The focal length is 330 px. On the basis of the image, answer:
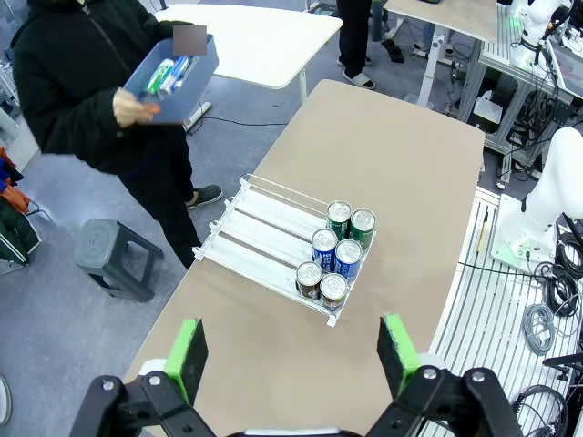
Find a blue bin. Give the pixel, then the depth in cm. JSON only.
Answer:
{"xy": [168, 76], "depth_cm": 68.0}

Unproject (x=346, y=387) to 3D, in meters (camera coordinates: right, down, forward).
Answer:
(0.114, 0.354, 0.626)

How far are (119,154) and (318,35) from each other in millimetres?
977

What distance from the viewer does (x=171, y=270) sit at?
5.763 feet

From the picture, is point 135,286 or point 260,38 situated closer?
point 260,38

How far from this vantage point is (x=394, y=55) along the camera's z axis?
2467 millimetres

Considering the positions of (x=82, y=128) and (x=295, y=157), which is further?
(x=295, y=157)

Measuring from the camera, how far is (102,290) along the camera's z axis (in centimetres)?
171.5

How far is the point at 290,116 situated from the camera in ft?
7.438

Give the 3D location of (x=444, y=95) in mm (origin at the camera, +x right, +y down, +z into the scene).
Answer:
(1211, -1003, 2301)

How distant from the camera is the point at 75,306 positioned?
65.66 inches

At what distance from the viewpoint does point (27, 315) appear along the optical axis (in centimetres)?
164.0

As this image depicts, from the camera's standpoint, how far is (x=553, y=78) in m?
1.211

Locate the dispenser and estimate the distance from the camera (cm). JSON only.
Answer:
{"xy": [265, 228], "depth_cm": 81.4}

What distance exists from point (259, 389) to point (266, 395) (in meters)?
0.021

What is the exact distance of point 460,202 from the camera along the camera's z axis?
2.666ft

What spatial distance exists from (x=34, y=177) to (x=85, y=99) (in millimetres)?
2472

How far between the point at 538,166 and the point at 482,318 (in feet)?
5.703

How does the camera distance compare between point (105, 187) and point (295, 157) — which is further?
point (105, 187)
